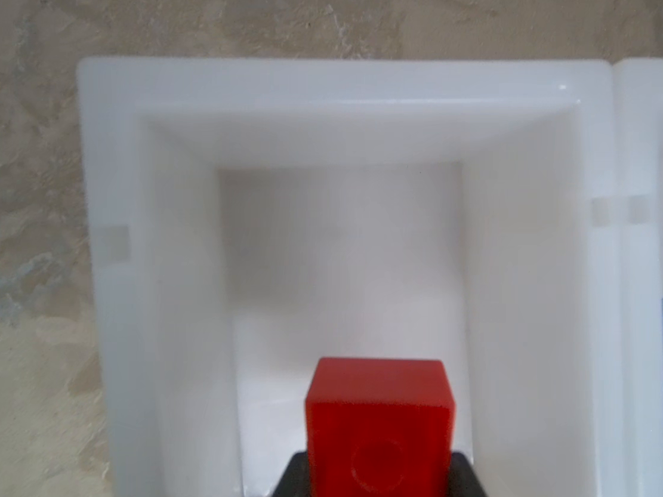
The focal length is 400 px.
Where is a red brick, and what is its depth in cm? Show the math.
Position in the image: (380, 398)
Endpoints: (311, 488), (445, 488)
Span in pixels = 445 − 311 = 134 px
True span ≈ 2.6 cm
Distance = focal length × true span ÷ span in pixels = 400 × 2.6 ÷ 134 = 7.8 cm
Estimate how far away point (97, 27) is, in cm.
15.1
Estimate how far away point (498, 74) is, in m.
0.094
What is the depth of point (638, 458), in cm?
10.2
